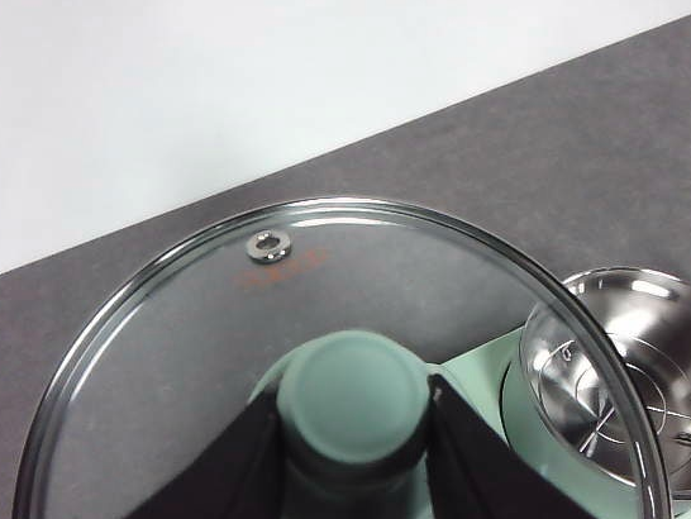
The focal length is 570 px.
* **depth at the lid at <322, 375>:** 108 millimeters
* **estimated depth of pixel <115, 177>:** 580 millimeters
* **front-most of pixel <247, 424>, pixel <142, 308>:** pixel <247, 424>
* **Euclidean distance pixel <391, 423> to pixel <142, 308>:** 87 millimeters
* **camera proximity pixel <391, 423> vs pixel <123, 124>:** pixel <391, 423>
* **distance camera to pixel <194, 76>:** 535 millimeters
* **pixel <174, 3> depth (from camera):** 479 millimeters
